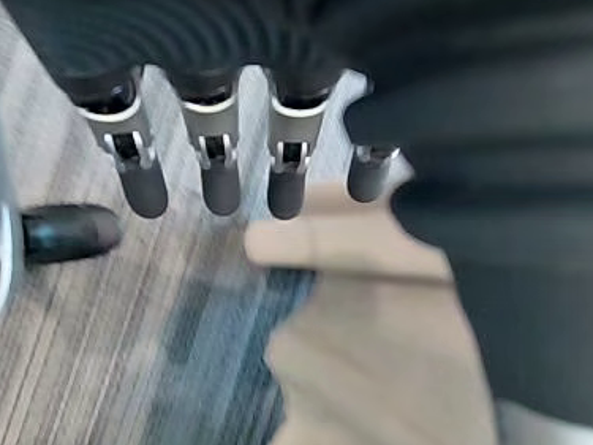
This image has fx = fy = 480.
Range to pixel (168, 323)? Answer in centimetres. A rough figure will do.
Maybe 59 centimetres.
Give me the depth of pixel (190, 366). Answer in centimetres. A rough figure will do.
The camera is 60 centimetres from pixel (190, 366).
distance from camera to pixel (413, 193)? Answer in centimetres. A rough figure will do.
7 centimetres from the camera.
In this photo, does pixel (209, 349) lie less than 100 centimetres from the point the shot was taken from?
Yes
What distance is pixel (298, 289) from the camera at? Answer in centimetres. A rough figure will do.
Roughly 66 centimetres from the viewpoint.
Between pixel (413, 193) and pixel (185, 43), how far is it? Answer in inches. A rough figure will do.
approx 2 inches
